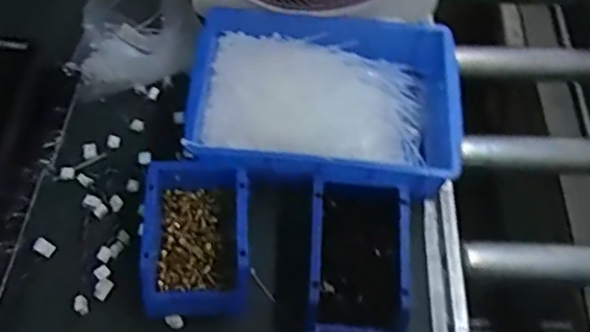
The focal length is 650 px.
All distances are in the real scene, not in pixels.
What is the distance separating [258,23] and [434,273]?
364mm

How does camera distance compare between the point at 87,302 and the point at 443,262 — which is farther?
the point at 443,262

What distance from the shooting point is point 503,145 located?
85.6 centimetres

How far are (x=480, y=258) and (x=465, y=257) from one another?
1.64 inches

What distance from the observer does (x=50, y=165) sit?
0.732 metres

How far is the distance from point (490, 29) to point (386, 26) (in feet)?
1.708

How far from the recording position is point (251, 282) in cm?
71.5

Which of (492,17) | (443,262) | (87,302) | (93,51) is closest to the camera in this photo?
(87,302)

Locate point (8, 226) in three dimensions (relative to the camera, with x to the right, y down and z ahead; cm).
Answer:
(-30.5, 6.5, 68.0)

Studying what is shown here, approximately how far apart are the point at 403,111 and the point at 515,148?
0.171 metres

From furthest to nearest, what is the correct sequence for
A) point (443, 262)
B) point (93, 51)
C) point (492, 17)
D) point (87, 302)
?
point (492, 17) > point (93, 51) > point (443, 262) > point (87, 302)

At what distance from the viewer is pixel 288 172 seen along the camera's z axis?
703 millimetres

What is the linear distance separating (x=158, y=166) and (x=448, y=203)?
34.7 centimetres

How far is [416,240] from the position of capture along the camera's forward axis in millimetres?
767

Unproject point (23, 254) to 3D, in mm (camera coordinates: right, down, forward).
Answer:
(-293, 95, 688)

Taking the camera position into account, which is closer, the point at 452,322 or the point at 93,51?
the point at 452,322

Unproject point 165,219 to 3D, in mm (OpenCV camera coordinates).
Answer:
(-140, 58, 698)

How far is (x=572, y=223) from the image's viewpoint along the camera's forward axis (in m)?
1.056

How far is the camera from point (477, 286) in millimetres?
804

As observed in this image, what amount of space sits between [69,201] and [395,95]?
0.410 metres

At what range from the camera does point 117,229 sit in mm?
715

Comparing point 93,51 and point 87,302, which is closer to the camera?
point 87,302

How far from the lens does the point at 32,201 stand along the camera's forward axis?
70.5cm
